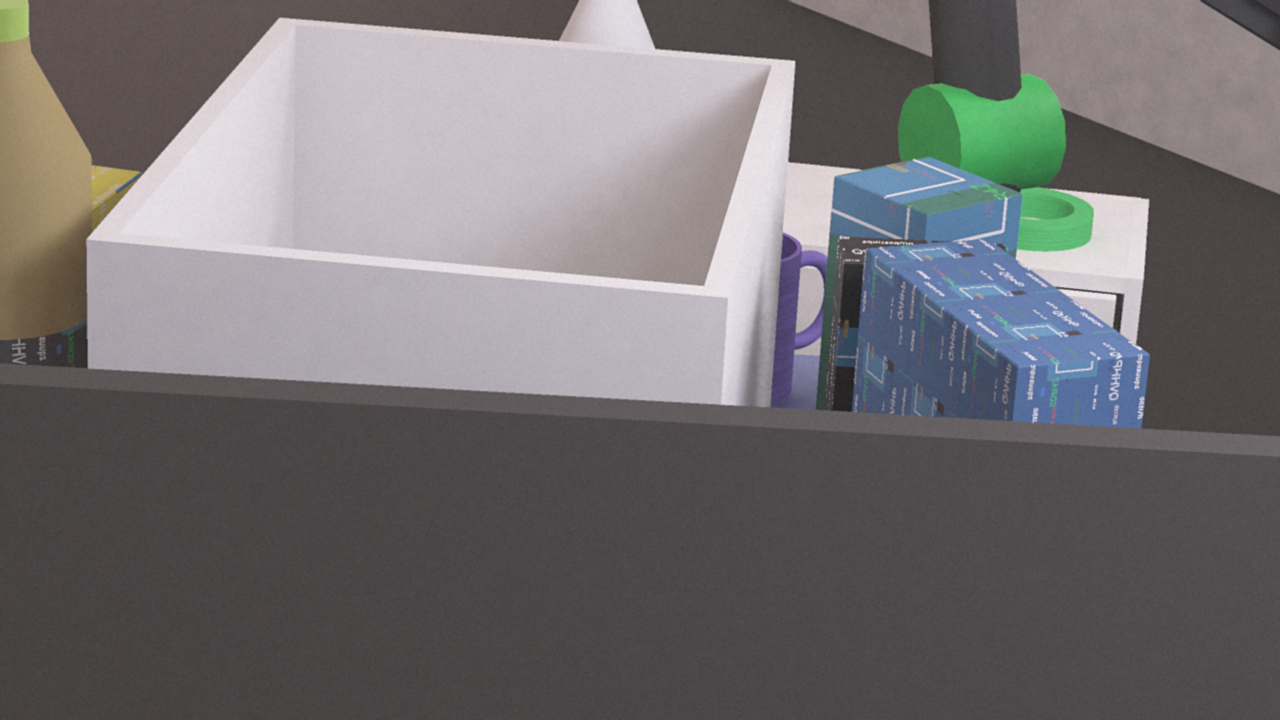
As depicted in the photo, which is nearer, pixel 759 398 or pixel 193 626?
pixel 193 626

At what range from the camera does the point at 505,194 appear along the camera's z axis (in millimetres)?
1881

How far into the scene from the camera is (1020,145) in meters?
1.90

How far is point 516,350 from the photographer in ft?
4.90

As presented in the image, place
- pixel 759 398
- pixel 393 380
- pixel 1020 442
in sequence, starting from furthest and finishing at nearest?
pixel 759 398
pixel 393 380
pixel 1020 442

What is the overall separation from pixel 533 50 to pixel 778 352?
0.788 feet

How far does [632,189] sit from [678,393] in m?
0.40

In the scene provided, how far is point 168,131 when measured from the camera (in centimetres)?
527.4

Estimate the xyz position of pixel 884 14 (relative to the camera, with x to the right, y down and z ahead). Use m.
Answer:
(0.456, -0.644, 6.021)

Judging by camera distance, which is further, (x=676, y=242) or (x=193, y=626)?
(x=676, y=242)

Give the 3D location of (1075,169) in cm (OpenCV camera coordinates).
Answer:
(72.0, -31.5, 533.9)

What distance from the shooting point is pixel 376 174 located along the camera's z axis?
1886 millimetres

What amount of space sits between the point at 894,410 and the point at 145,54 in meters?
4.26

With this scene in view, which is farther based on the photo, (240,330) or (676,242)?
(676,242)

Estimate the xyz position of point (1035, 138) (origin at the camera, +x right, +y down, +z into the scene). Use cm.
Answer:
(23.3, -13.0, 190.0)

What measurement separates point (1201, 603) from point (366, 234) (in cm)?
79.3

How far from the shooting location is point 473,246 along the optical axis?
1895mm

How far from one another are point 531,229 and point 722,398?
41.3 centimetres

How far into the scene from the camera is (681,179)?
1.86m

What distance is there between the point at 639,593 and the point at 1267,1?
63.0 centimetres

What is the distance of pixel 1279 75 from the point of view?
522.8cm

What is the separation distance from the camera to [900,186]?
171.6cm

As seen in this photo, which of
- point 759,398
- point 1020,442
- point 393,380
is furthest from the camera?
point 759,398
